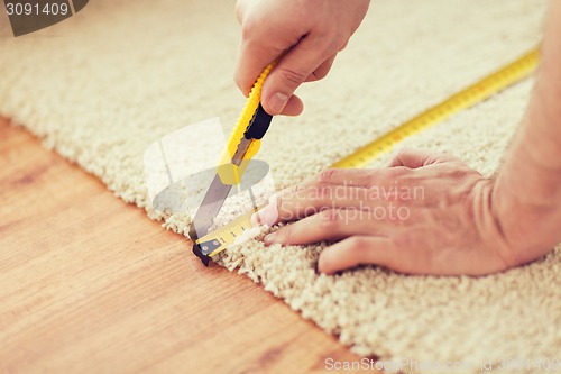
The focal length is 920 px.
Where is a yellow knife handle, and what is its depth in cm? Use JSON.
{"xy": [247, 120], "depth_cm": 60.0}
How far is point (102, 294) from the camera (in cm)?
57.2
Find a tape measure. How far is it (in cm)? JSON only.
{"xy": [398, 136], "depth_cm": 71.3}
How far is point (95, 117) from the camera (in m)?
0.77
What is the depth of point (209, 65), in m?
0.87
